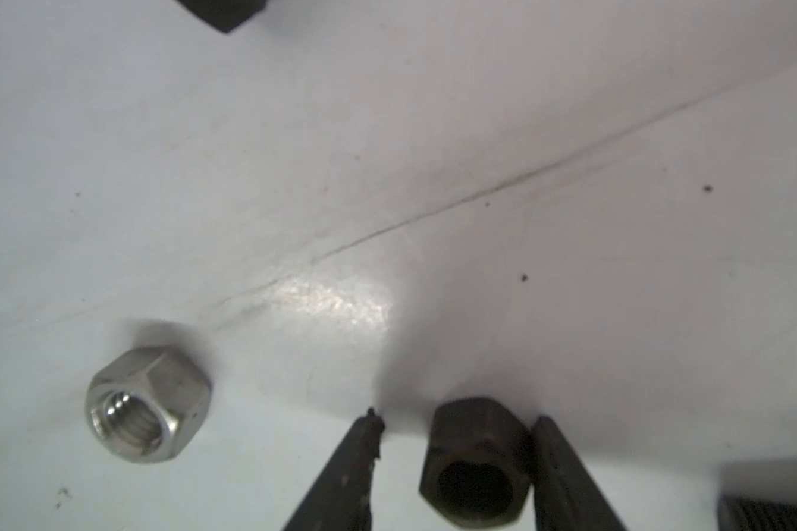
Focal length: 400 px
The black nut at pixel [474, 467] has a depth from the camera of 9 cm.
